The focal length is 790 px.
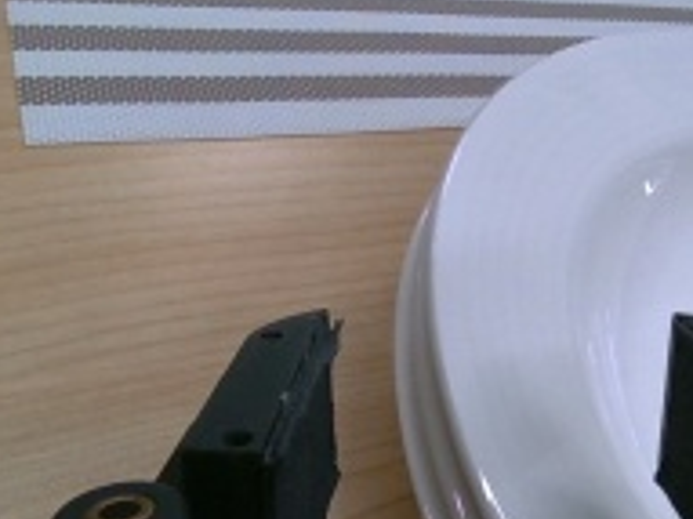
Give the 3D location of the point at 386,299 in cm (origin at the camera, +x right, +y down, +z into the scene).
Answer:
(1.0, 1.0, 19.0)

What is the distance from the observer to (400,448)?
0.535ft

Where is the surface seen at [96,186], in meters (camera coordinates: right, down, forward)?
(-0.058, -0.017, 0.195)

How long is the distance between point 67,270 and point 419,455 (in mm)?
96

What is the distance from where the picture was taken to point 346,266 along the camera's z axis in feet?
0.636

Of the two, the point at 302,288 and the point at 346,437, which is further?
the point at 302,288

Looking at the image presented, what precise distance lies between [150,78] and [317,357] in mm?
153

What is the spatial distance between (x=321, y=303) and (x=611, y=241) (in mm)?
67

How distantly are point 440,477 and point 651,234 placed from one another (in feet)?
0.303

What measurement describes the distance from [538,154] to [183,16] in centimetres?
13.5

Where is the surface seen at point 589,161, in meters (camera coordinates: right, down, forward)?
(0.051, -0.020, 0.161)

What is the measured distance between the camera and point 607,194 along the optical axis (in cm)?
16.1

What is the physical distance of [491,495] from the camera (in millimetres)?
103

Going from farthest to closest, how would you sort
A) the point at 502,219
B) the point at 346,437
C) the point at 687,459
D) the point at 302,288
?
1. the point at 302,288
2. the point at 346,437
3. the point at 502,219
4. the point at 687,459

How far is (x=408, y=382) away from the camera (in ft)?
0.418

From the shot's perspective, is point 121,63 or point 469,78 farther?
point 469,78

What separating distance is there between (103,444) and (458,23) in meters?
0.193

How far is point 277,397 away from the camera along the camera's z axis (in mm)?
81

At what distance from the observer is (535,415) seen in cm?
11.5

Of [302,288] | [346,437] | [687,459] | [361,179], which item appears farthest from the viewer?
[361,179]

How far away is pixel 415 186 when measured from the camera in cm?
21.8

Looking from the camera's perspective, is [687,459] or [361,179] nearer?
[687,459]

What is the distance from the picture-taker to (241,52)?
24.2 centimetres
